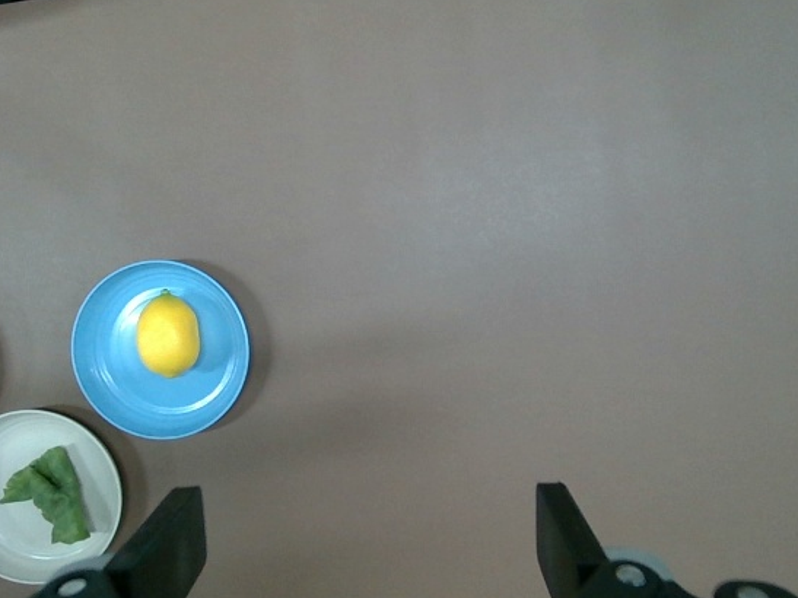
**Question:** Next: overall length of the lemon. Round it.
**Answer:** 0.09 m.

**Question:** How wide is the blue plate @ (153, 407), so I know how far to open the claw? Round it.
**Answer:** 0.20 m.

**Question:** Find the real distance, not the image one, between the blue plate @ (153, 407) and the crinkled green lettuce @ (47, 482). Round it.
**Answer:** 0.15 m.

